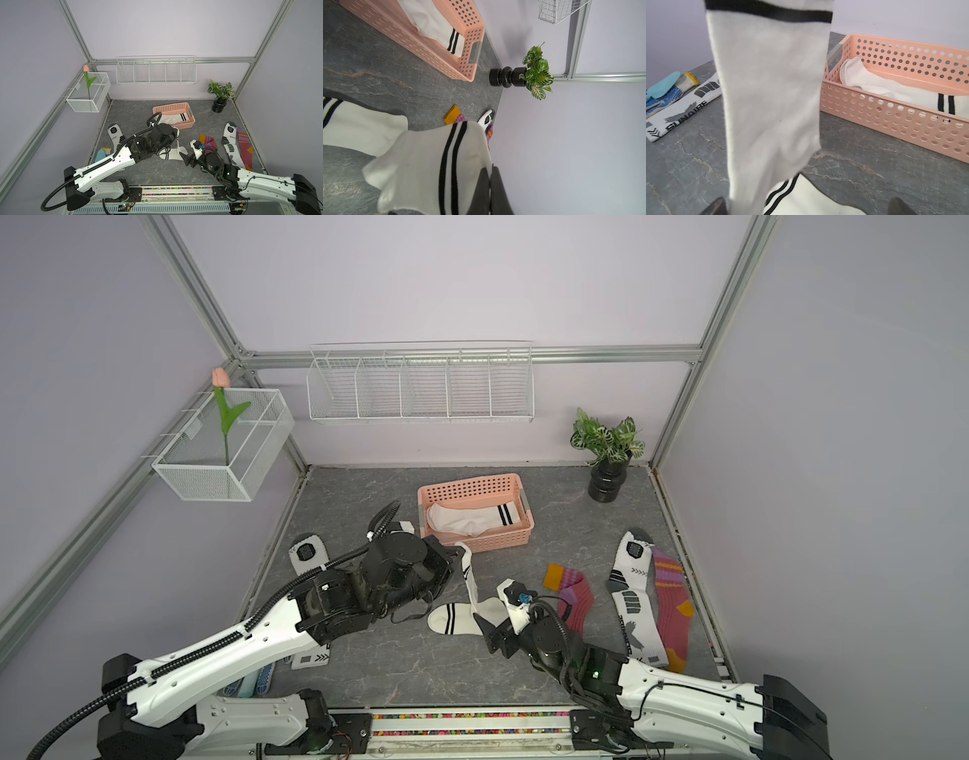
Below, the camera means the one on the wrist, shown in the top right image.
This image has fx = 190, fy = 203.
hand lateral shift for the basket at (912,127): 0.17 meters right.
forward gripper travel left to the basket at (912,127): 0.19 meters.
